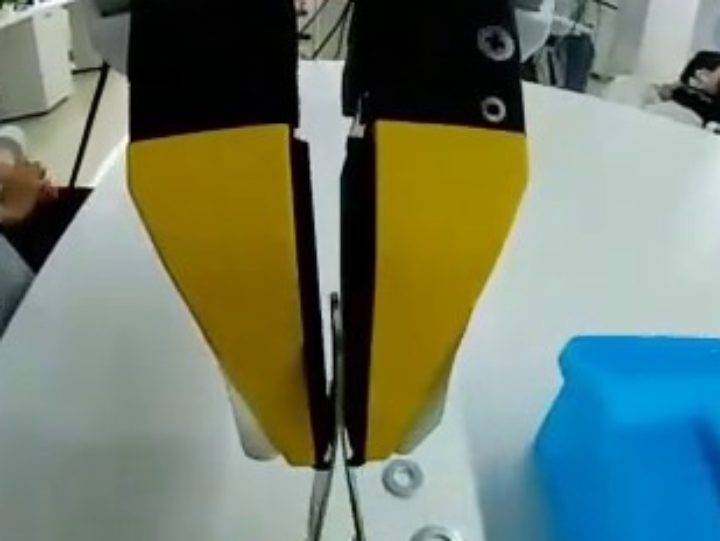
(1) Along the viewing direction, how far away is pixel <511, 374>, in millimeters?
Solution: Somewhere near 216 mm.
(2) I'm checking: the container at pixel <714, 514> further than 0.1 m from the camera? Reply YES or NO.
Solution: YES.
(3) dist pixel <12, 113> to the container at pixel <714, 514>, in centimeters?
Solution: Straight line: 369.4 cm.
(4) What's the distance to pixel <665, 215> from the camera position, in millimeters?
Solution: I'd estimate 376 mm.
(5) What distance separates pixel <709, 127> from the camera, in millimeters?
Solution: Roughly 1584 mm.
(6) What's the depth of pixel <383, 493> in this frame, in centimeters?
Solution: Pixel <383, 493> sits about 16.4 cm away.
